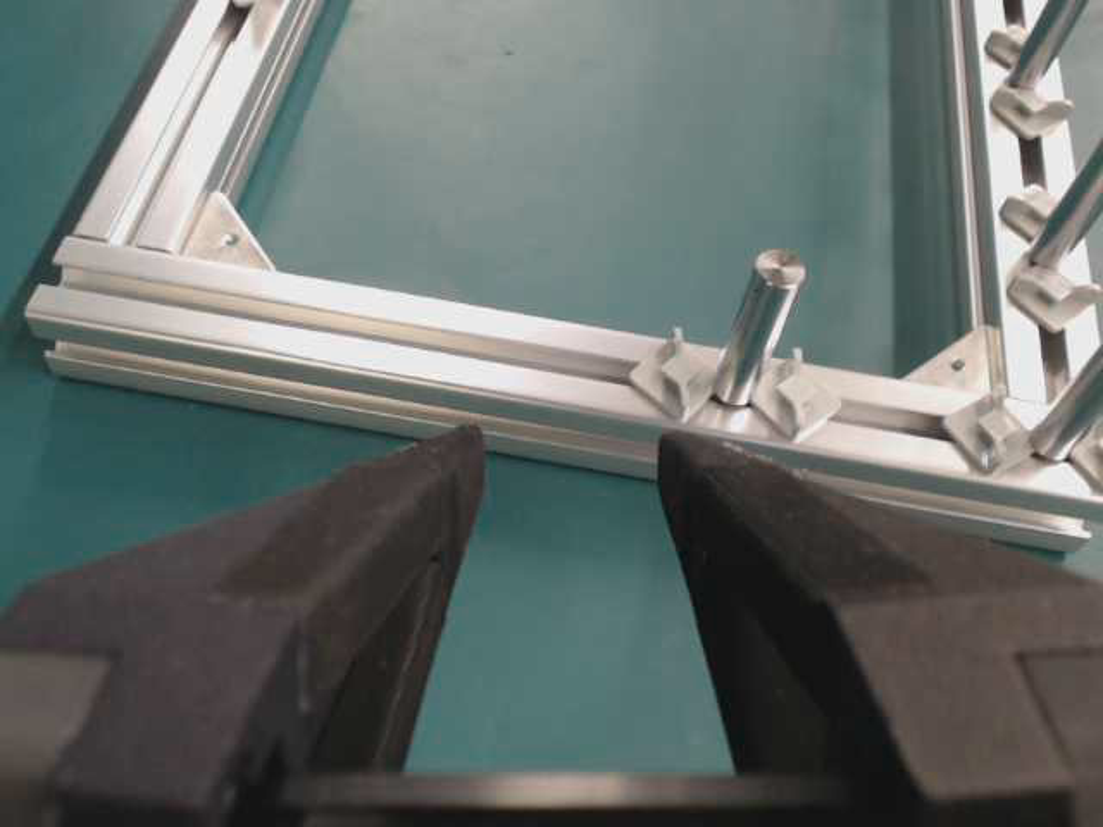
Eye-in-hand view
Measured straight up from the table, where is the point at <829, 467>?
22mm
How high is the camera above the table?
281mm
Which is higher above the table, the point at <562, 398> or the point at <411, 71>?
the point at <562, 398>
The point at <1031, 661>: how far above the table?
226mm
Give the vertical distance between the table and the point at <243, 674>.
223mm
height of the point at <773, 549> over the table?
212mm
